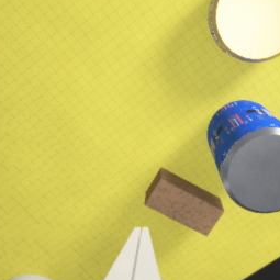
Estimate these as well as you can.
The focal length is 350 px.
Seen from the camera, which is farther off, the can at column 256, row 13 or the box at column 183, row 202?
The box lies farther out.
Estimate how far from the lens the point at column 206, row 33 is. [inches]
Looks like 13.4 in.
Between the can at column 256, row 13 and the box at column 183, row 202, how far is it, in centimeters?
19.9 cm
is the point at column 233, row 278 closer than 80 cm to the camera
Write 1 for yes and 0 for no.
1
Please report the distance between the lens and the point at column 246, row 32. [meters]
Looks like 0.303 m.
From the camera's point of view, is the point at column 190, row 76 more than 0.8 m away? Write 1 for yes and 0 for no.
0
